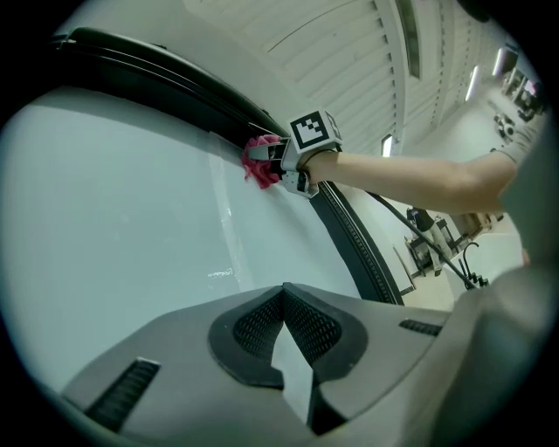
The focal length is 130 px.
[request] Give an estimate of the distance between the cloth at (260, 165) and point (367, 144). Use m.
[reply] A string stretched from the cloth at (260, 165) to point (367, 144) would measure 2.824 m.
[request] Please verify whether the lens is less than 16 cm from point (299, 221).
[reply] No.
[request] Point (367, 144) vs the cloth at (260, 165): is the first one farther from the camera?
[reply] Yes.
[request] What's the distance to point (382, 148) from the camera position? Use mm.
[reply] The estimated depth of point (382, 148) from the camera is 1772 mm.
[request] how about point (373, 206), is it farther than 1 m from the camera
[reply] Yes.
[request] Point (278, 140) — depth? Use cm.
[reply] Relative to the camera, point (278, 140) sits at a depth of 25.9 cm.
